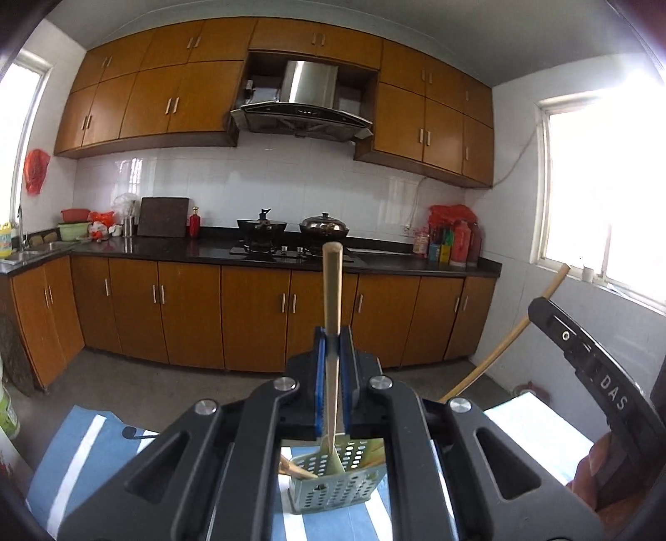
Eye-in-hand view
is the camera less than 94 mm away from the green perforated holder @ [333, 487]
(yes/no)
No
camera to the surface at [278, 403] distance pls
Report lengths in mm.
That's 68 mm.
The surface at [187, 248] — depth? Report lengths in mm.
It's about 1349 mm away.
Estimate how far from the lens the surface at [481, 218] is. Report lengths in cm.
That's 188.1 cm.
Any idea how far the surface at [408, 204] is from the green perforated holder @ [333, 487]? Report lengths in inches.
Roughly 80.2 in.
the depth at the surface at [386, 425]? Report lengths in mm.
That's 65 mm.
